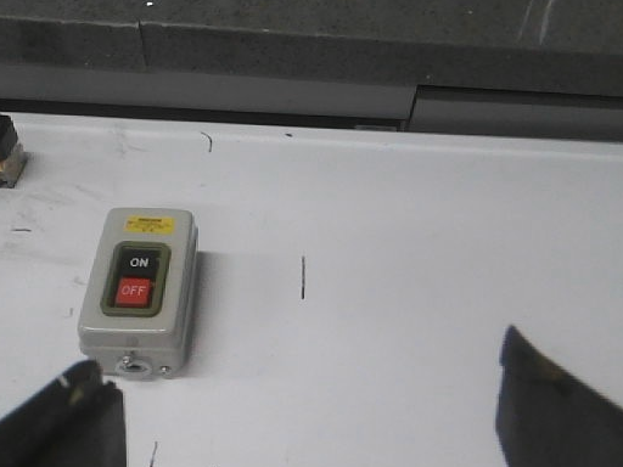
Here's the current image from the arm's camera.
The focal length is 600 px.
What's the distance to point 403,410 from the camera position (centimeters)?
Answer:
36.6 cm
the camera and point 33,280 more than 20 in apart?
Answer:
no
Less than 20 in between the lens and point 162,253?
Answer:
yes
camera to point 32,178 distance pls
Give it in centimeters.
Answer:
46.6 cm
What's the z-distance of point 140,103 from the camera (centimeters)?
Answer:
52.3 cm
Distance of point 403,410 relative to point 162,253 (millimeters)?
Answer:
175 mm
